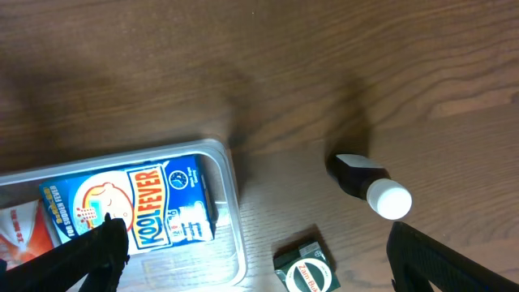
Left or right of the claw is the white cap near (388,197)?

The white cap near (388,197) is positioned to the gripper's right.

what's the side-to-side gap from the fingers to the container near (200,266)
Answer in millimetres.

To line the gripper up with the container near (200,266), it needs to move 75 millimetres to the left.

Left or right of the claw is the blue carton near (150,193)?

The side of the gripper that the blue carton near (150,193) is on is the left.

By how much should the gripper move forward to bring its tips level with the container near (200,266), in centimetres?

The approach-axis offset between the TCP and the container near (200,266) is 17 centimetres.

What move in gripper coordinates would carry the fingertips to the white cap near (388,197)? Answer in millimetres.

Using the gripper's own axes, the move from the fingertips to the white cap near (388,197) is 105 millimetres to the right, 56 millimetres down and 104 millimetres forward.

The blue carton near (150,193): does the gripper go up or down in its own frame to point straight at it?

To aim directly at the blue carton near (150,193), the end effector must shift, in its own frame, down.

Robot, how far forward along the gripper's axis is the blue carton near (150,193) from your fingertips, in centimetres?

The blue carton near (150,193) lies ahead of the gripper tips, along the gripper axis, by 17 centimetres.

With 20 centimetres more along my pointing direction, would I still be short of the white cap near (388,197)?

No.

